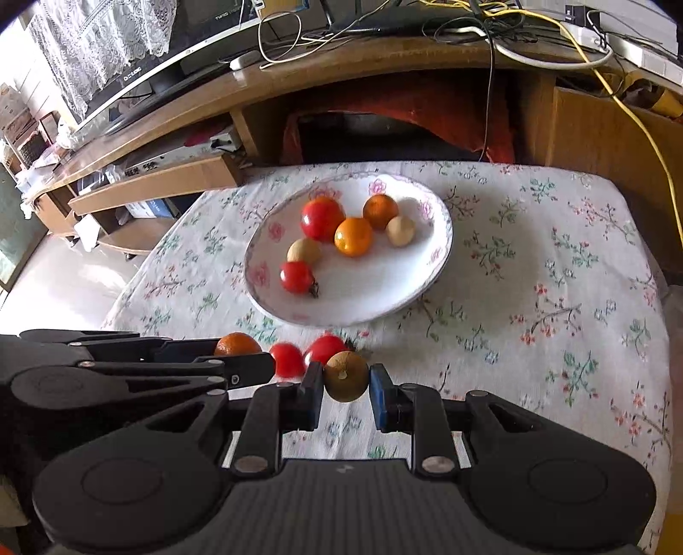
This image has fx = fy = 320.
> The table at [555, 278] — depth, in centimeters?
22.1
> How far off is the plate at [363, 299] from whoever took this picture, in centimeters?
25.6
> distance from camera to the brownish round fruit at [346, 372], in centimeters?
13.4
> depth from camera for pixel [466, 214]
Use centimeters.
29.0
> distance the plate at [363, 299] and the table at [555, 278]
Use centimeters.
16.4
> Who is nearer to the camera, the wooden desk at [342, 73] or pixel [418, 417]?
pixel [418, 417]
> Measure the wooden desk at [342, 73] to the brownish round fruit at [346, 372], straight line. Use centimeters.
32.9
